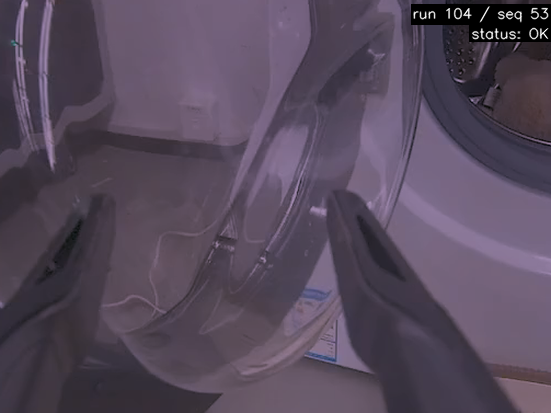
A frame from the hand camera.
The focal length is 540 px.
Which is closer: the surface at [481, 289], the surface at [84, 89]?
the surface at [84, 89]
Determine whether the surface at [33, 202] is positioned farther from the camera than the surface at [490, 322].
no
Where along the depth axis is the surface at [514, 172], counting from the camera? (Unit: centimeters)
54 centimeters
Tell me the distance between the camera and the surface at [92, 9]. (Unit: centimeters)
21 centimeters
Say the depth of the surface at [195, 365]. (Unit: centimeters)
27 centimeters
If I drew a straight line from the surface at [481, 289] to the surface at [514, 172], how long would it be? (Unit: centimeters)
13 centimeters
